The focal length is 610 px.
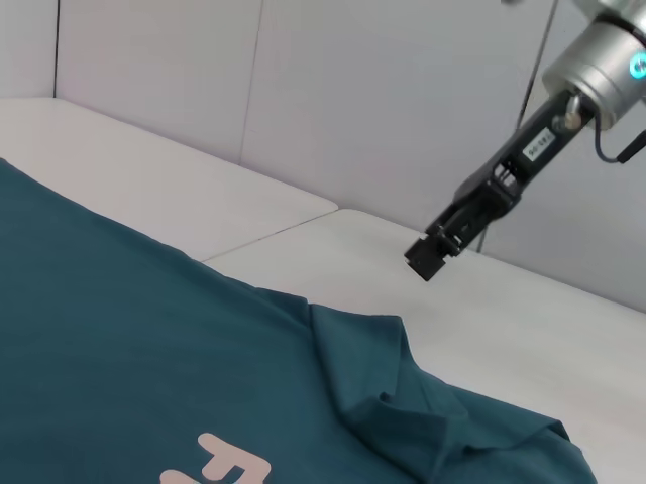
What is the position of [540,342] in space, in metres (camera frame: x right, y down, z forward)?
(0.211, 0.091, 0.585)

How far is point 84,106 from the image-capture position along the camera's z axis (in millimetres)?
1076

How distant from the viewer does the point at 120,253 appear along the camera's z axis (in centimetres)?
56.7

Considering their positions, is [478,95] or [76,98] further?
[76,98]

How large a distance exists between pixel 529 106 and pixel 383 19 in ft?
0.720

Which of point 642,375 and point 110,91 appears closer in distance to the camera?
point 642,375

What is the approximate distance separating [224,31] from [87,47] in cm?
28.1

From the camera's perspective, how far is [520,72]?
72.9 cm

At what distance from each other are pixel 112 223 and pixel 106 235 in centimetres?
2.4

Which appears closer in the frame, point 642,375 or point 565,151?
point 642,375

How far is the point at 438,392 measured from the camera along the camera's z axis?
44.7 cm

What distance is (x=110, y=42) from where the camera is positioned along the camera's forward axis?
40.11 inches

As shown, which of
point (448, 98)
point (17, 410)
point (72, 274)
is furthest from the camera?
point (448, 98)

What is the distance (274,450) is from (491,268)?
1.510ft

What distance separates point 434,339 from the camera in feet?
1.789

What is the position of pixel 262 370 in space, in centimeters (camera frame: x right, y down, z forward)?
(-3.8, 8.9, 43.8)

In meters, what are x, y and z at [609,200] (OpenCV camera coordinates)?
(0.336, -0.053, 0.714)

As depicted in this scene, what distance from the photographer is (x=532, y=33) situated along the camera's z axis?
71.5 centimetres

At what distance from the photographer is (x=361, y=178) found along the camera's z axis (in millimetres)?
860

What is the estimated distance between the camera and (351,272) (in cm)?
64.7

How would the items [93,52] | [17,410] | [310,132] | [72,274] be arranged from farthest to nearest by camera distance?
1. [93,52]
2. [310,132]
3. [72,274]
4. [17,410]

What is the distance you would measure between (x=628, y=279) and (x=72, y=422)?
626 mm
